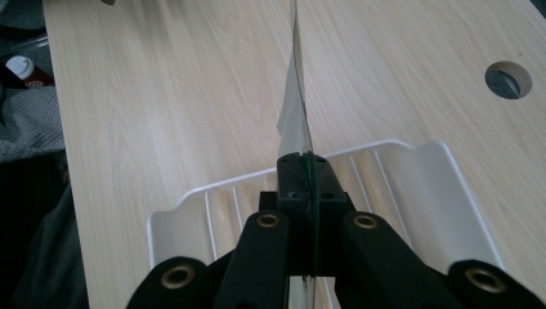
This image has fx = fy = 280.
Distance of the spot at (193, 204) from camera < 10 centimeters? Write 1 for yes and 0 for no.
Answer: 0
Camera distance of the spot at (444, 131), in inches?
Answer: approx. 12.1 inches
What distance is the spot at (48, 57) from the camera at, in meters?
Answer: approx. 1.153 meters
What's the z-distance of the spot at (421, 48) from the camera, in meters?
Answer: approx. 0.337 meters
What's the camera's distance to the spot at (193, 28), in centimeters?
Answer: approx. 37.4 centimeters
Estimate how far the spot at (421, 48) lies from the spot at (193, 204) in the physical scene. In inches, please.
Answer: approx. 12.7 inches
